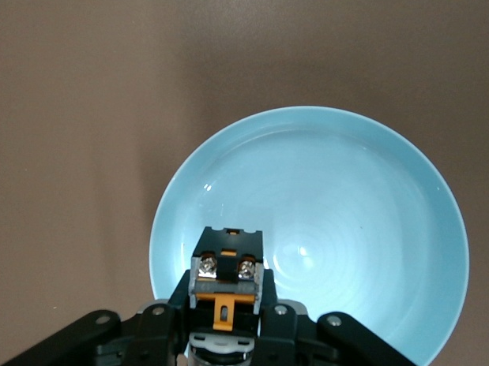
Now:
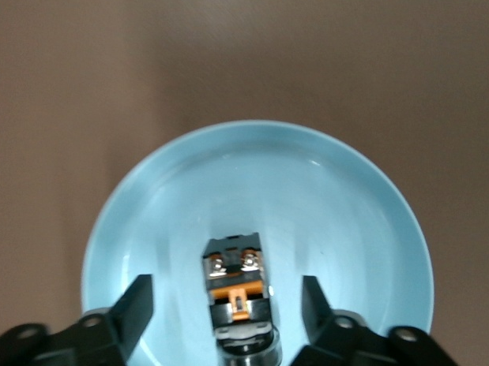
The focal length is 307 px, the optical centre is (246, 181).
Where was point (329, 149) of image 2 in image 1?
[364, 127]
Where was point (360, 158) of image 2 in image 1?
[394, 135]
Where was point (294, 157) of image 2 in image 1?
[329, 136]
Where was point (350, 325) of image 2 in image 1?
on the gripper
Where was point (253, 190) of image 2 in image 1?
[290, 169]
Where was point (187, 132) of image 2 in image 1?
[226, 116]
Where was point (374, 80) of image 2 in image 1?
[405, 59]
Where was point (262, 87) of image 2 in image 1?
[296, 72]
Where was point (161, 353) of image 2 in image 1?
hidden
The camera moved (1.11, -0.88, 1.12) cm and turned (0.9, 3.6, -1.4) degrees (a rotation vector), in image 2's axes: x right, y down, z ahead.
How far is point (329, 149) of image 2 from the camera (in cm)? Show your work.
In image 1: (364, 127)
Lens distortion: small
Corrected for the turn = (364, 127) rotated by (-0.9, -3.6, 1.4) degrees = (343, 136)
Parallax in x = 343 - 329 = 14 px
Pixels from centre = 343 - 246 = 97 px
Depth = (focal length * move right - pixels from centre * move ahead) / parallax = (307 * 1.11 - 97 * 1.12) / 14 = (340.77 - 108.64) / 14 = 232.13 / 14 = 16.6 cm
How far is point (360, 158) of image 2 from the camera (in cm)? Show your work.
In image 1: (394, 135)
Lens distortion: small
Corrected for the turn = (394, 135) rotated by (-0.9, -3.6, 1.4) degrees = (372, 144)
Parallax in y = 144 - 158 = -14 px
Pixels from centre = 144 - 181 = -37 px
Depth = (focal length * move down - pixels from centre * move ahead) / parallax = (307 * (-0.88) - (-37) * 1.12) / (-14) = (-270.16 - (-41.44)) / (-14) = -228.72 / (-14) = 16.3 cm
